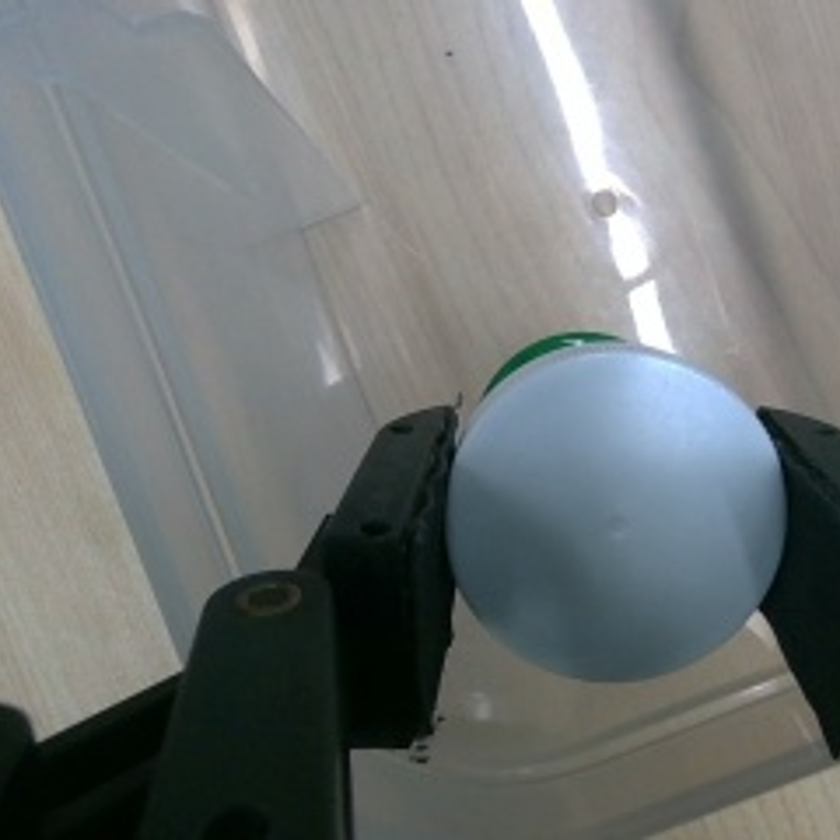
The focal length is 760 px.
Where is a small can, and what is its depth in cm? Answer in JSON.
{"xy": [610, 533], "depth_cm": 8.7}
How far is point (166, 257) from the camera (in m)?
0.172
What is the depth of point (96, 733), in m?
0.064
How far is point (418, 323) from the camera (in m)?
0.174
